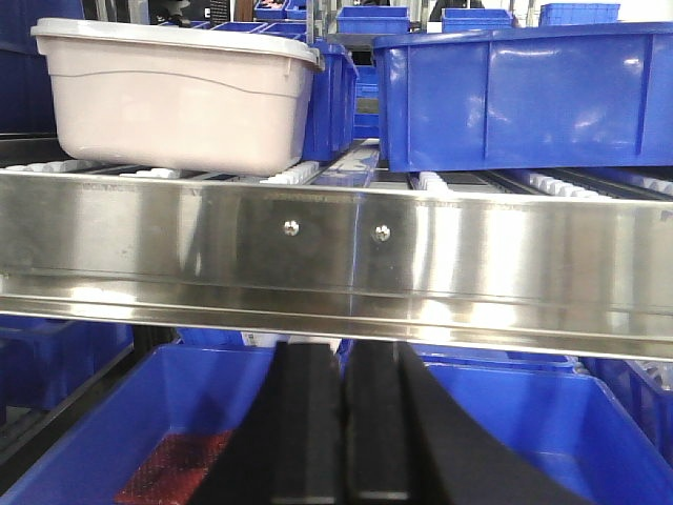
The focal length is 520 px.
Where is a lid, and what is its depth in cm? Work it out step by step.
Pixel: (49, 26)
Opposite edges: (38, 23), (315, 53)
Span in pixels = √((315 − 38)² + (53 − 23)²) = 279 px
Physical span ≈ 30.8 cm
Depth = focal length × physical span ÷ span in pixels = 520 × 30.8 ÷ 279 = 57.4 cm
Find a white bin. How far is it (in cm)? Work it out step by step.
Pixel: (148, 95)
Opposite edges: (52, 87), (306, 108)
Span in pixels = √((306 − 52)² + (108 − 87)²) = 255 px
Physical span ≈ 29.1 cm
Depth = focal length × physical span ÷ span in pixels = 520 × 29.1 ÷ 255 = 59.3 cm
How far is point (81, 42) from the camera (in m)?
0.57
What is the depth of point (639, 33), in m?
0.61
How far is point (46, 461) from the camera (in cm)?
63.5
